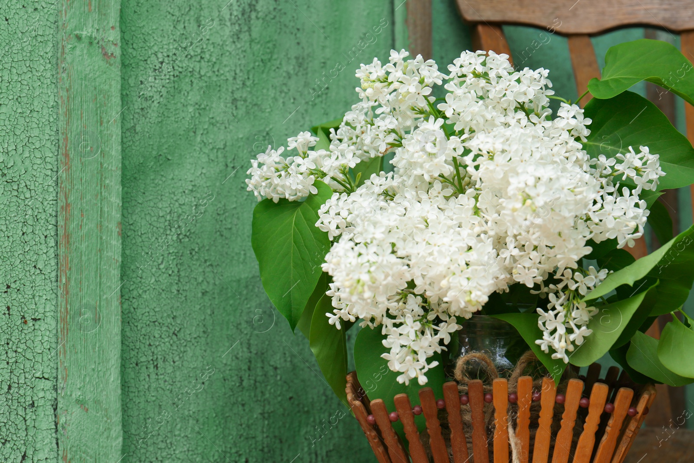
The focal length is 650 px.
**Please estimate the real-world length of the green leaf near (291, 250), taking its longest visible dimension. Measure in centimetres. Roughly is fine.**
10 cm

**For my lab report, what is the width of the white lilac flower near (461, 202), in centimetres? Roughly is fine.**
22 cm

**I want to know how far the green leaf near (291, 250) is from the glass jar near (489, 346). Measure in centimetres. Roughly is fine.**
14 cm

